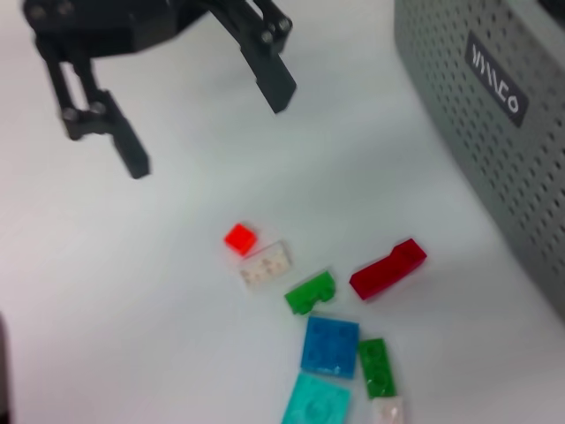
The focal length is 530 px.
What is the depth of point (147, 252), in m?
0.370
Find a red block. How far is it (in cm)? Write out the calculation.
Position in the image: (407, 256)
Endpoints: (355, 290), (420, 248)
Size in pixels = sqrt((420 - 355)**2 + (290 - 248)**2) = 77 px
Actual size ~ 4.9 cm
Distance from the camera = focal length * actual size / size in pixels = 530 * 4.9 / 77 = 33.7 cm
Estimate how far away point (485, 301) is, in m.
0.325
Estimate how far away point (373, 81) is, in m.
0.417
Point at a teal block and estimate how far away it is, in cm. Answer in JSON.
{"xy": [319, 402], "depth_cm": 30.0}
